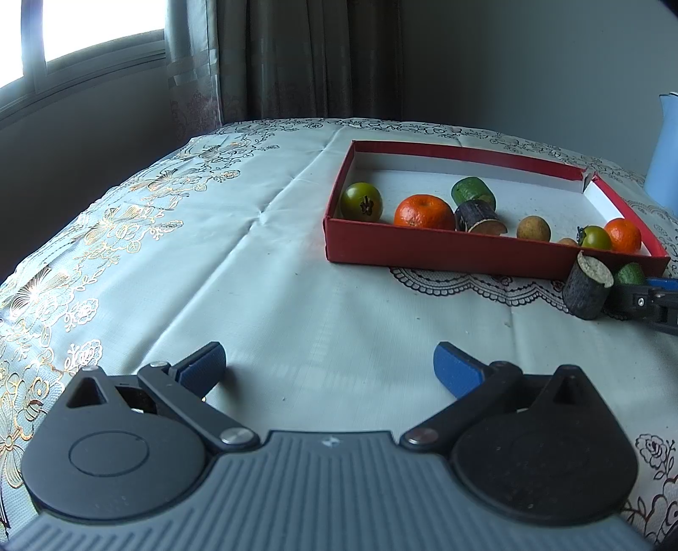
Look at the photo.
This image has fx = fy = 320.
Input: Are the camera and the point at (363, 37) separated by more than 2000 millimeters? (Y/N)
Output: N
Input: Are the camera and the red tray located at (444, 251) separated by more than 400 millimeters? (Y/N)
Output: N
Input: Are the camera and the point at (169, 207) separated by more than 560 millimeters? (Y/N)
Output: N
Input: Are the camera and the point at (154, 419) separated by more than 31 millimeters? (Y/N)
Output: Y
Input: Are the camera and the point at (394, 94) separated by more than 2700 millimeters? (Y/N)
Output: N
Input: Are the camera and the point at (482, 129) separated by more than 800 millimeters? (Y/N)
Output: N
